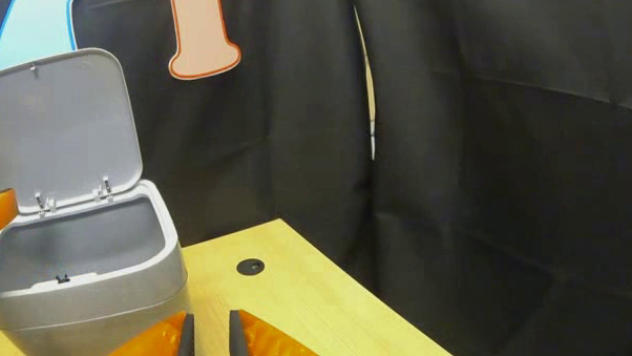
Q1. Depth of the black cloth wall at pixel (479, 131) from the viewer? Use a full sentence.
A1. The black cloth wall at pixel (479, 131) lies at roughly 0.559 m from the camera.

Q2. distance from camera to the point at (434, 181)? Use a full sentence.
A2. Along the camera's viewing axis, the point at (434, 181) is 0.648 m out.

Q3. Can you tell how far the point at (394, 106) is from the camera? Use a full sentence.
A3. Measured from the camera, the point at (394, 106) is 0.654 m away.

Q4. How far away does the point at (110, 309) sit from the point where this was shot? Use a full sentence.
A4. The distance from the camera to the point at (110, 309) is 0.201 m.

